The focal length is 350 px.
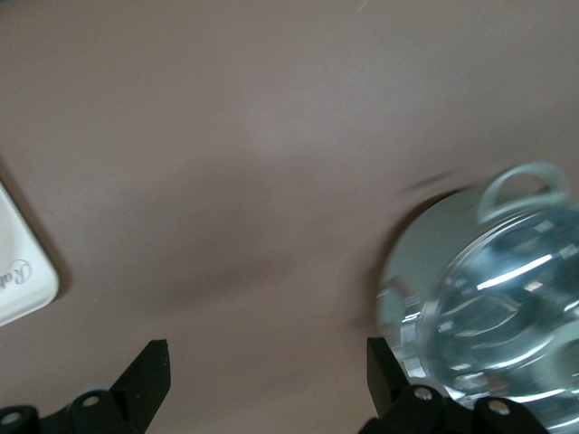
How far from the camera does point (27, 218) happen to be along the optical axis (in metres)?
0.410

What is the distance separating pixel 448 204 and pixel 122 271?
1.277 ft

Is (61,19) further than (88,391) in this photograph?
Yes

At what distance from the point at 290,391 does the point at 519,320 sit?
0.289m

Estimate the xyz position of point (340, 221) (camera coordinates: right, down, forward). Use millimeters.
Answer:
(58, 4, 420)

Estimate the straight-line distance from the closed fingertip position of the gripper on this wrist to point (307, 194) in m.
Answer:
0.265

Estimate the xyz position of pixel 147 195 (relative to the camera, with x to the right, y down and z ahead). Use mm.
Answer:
(-169, -27, 408)

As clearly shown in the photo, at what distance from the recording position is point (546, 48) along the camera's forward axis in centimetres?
38.7

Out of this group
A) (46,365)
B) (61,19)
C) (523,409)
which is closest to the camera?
(523,409)

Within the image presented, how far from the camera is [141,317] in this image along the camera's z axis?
438 mm

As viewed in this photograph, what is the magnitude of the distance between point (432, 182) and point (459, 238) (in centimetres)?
11.7

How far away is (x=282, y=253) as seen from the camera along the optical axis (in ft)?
1.396

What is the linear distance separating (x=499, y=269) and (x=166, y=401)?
1.452 ft

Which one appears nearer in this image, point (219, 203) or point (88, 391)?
point (88, 391)

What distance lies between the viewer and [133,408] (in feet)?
0.380

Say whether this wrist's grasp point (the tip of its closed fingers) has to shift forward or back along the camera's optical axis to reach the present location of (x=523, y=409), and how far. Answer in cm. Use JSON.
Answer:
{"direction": "back", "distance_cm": 6.8}

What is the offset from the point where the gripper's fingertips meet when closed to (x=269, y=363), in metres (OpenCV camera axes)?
(-0.019, 0.128, 0.290)

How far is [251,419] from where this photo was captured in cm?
46.8

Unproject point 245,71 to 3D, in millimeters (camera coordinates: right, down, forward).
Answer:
(-51, -162, 385)

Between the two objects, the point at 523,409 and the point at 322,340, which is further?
the point at 322,340

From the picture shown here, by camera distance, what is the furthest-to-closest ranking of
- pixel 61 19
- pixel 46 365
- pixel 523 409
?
pixel 46 365, pixel 61 19, pixel 523 409

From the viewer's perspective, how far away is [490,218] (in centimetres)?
30.8

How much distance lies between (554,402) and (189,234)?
17.26 inches

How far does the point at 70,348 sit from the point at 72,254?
0.126 m

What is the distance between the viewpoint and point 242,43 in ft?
1.243

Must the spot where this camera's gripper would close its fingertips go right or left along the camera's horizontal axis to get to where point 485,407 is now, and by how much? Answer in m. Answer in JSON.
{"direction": "right", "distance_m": 0.065}

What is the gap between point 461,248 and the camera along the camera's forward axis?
299 mm
